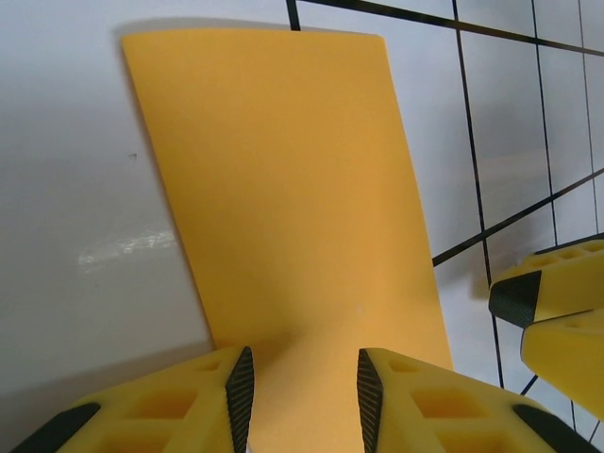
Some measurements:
[request] Which object, point (417, 310) or point (188, 91), has more distance to the camera?
[reply] point (417, 310)
[request] Give me the depth of the orange sheet at (283, 189).
[reply] roughly 10.8 centimeters
[request] Determine whether point (312, 432) is located at a distance greater than 28 centimeters from the camera. Answer yes or no.
[reply] no
[request] Point (297, 33) is it farther from camera than point (375, 134)? Answer yes or no.
[reply] no
[request] Distance of point (183, 370) from the lens?
[reply] roughly 7.6 centimeters
[request] Distance from camera to point (143, 394): does it exceed 20 centimeters? Answer yes or no.
[reply] no
